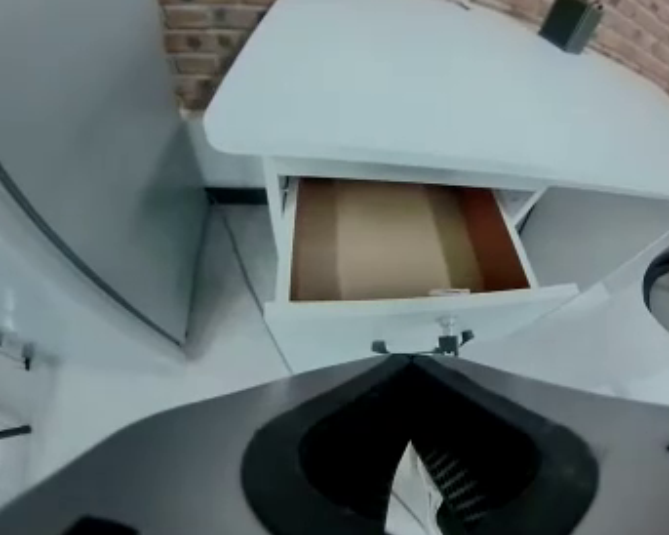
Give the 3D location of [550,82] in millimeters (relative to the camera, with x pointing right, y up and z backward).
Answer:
(281, 241, -270)

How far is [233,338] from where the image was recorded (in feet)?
2.75

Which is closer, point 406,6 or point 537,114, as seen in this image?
point 537,114

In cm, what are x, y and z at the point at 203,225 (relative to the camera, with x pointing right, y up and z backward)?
(-43.5, 12.7, -96.5)

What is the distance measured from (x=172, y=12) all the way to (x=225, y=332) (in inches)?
31.99

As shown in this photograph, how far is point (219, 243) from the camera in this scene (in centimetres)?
96.1

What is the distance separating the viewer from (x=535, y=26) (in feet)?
1.55

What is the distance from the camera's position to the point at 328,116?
0.578 feet

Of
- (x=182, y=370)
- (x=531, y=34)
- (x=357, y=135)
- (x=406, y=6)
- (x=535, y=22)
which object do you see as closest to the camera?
(x=357, y=135)

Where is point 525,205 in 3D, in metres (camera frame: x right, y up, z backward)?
(0.244, 0.073, -0.319)

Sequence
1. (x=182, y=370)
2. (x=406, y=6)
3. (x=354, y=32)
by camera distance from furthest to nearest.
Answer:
1. (x=182, y=370)
2. (x=406, y=6)
3. (x=354, y=32)

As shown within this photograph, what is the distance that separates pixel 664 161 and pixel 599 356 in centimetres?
96.6

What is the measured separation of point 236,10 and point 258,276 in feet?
2.34

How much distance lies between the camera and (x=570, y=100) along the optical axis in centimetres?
25.2

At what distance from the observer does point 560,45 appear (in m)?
0.38

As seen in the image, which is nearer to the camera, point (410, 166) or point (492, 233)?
point (410, 166)

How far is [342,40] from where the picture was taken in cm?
24.0

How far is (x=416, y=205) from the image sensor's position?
0.46 m

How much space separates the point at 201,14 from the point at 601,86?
2.808ft

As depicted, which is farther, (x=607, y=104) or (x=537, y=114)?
(x=607, y=104)

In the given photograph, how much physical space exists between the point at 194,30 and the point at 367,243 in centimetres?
65.1

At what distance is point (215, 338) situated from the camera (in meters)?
0.83

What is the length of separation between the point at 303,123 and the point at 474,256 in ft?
1.16
